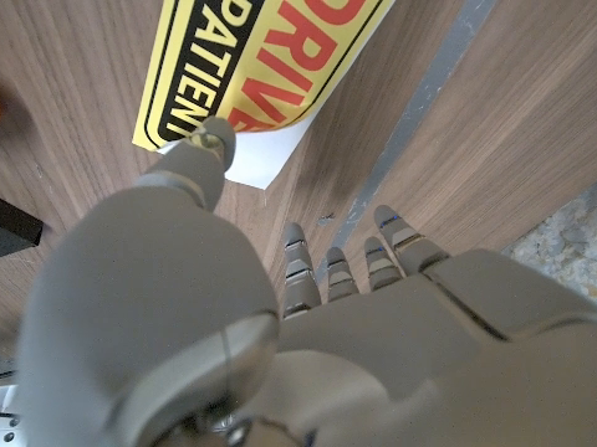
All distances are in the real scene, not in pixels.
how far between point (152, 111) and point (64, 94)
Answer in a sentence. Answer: The actual distance between point (152, 111) and point (64, 94) is close to 0.05 metres.
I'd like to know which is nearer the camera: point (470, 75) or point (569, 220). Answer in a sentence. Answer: Between point (470, 75) and point (569, 220), the one closer to the camera is point (470, 75).
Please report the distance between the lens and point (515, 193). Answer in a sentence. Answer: Along the camera's viewing axis, point (515, 193) is 0.30 metres out.
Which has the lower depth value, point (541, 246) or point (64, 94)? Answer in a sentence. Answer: Comparing how far point (541, 246) and point (64, 94) are from the camera, the nearer is point (64, 94).
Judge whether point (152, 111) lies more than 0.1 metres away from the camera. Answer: Yep
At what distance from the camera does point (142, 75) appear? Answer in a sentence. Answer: Point (142, 75) lies at roughly 0.17 metres from the camera.
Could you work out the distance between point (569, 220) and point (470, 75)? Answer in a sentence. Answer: A straight line from point (569, 220) to point (470, 75) would be 0.25 metres long.
